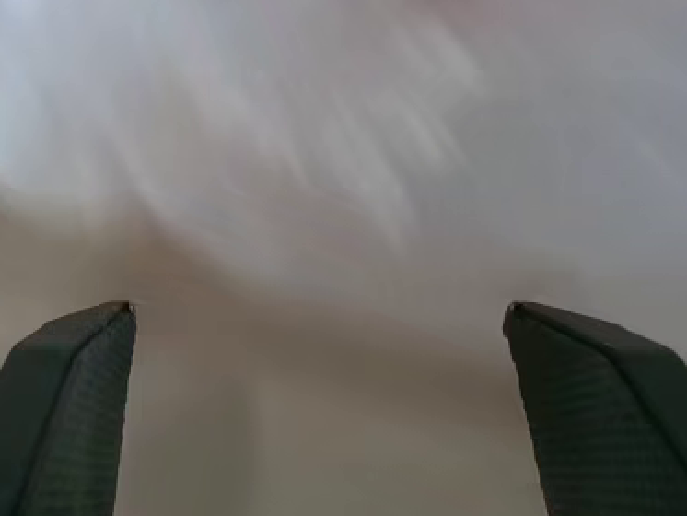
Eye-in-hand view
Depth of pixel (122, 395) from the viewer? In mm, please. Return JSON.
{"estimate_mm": 93}

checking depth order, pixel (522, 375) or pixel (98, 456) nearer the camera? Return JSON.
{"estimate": "pixel (98, 456)"}

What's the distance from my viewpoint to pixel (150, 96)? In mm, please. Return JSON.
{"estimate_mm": 110}

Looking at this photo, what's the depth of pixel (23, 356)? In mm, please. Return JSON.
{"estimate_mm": 71}

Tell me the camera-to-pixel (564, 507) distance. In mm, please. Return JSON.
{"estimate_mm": 87}

